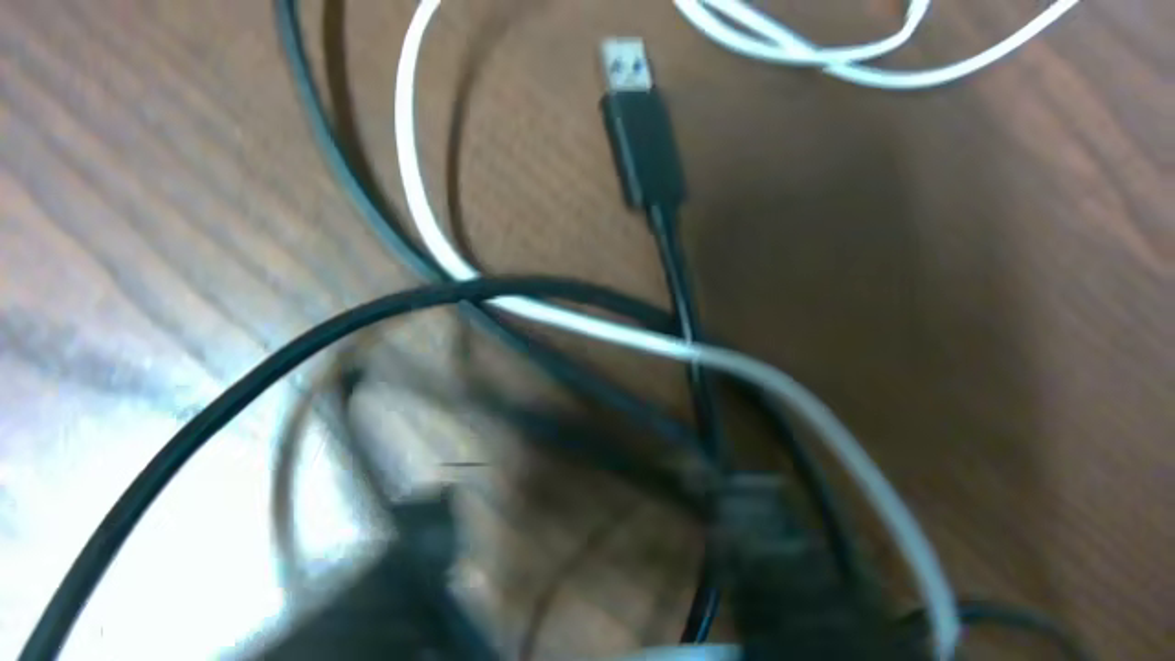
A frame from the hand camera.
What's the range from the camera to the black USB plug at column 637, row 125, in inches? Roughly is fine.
6in
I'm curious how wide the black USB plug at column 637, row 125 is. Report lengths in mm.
16mm
